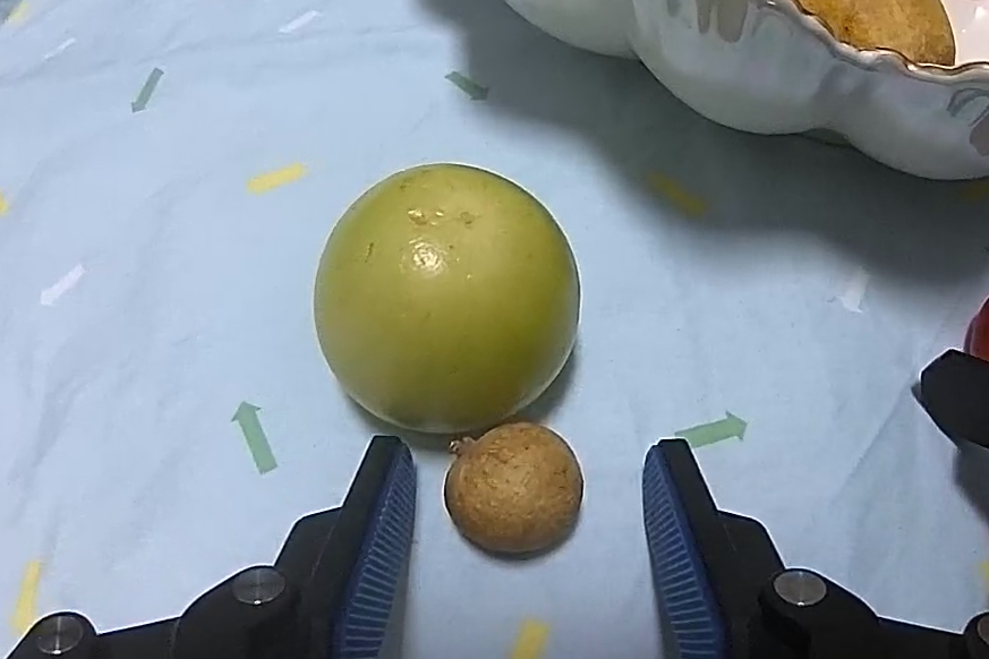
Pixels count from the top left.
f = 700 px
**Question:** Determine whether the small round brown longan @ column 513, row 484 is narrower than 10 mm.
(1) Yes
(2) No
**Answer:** (2) No

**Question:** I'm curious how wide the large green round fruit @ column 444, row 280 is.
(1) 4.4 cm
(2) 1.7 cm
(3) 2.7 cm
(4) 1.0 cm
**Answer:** (1) 4.4 cm

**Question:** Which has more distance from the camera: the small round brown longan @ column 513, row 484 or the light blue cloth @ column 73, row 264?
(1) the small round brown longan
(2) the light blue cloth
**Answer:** (2) the light blue cloth

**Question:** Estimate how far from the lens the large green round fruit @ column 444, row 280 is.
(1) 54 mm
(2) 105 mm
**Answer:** (2) 105 mm

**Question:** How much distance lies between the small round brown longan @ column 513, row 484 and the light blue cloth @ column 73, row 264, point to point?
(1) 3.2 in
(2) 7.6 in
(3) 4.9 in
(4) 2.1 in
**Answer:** (3) 4.9 in

